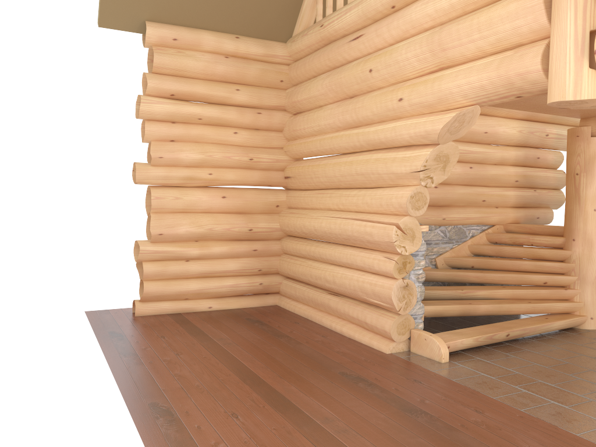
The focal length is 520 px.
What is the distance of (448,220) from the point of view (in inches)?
314

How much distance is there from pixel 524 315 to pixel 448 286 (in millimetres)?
1353

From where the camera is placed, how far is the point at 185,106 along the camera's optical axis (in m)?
7.78

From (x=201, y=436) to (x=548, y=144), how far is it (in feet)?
25.3

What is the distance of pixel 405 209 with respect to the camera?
596 cm

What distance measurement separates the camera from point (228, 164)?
8.25 m

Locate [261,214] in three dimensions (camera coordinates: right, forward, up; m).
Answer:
(-0.61, 8.65, 0.15)

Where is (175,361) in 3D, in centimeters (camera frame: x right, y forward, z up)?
(-134, 565, -151)

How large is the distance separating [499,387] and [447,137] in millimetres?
2569

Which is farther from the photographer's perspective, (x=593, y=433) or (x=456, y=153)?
(x=456, y=153)

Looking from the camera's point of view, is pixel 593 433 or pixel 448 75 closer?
pixel 593 433

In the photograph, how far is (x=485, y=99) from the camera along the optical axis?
4.92 meters

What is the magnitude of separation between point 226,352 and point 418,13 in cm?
440

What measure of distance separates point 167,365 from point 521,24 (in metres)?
4.77

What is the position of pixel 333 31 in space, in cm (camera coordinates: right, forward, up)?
(51, 731, 272)

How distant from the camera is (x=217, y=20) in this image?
26.1 ft

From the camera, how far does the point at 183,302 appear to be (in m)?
8.06

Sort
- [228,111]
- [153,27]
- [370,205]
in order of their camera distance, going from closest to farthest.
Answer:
[370,205]
[153,27]
[228,111]

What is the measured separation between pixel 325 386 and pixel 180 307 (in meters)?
3.69

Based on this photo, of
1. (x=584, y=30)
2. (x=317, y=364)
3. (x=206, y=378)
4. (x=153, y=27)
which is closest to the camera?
(x=584, y=30)

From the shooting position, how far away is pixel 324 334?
6904mm

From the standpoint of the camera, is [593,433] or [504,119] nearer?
[593,433]

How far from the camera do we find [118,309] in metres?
8.18
